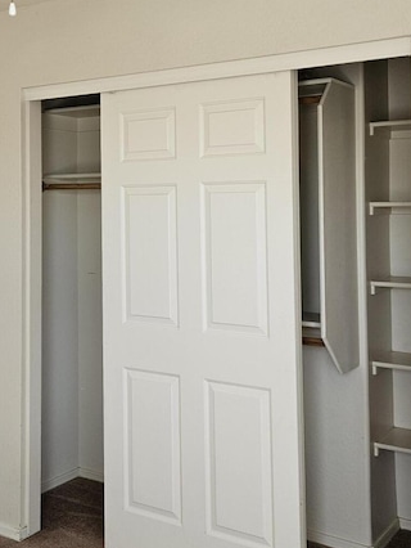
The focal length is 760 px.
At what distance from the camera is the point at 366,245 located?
11.6 feet

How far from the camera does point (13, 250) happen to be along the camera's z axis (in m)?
3.62

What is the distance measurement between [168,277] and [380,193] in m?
1.17

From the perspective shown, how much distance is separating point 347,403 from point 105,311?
118cm

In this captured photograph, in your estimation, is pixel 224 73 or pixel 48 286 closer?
pixel 224 73

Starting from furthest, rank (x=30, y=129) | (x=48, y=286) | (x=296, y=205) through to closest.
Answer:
1. (x=48, y=286)
2. (x=30, y=129)
3. (x=296, y=205)

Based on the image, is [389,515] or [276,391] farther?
[389,515]

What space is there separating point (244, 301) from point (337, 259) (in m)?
0.53

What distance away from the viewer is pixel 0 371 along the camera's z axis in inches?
146

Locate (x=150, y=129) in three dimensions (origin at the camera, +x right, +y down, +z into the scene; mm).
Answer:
(-235, -624, 3232)

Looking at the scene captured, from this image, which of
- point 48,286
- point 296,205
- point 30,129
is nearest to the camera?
point 296,205

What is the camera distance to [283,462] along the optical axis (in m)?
3.07

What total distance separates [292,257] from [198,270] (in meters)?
0.42

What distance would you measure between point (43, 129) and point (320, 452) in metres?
2.23

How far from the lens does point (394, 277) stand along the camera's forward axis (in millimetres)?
3776

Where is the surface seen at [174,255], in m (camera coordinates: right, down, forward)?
(-0.13, -0.08, 3.24)

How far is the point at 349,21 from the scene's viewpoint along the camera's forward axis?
2.69 m

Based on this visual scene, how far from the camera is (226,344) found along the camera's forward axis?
3.14 m

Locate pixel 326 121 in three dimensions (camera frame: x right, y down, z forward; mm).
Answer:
(511, -644, 3209)

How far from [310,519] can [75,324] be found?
1650 millimetres

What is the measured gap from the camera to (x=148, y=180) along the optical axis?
326cm

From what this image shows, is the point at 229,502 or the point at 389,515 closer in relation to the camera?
the point at 229,502

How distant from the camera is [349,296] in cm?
351
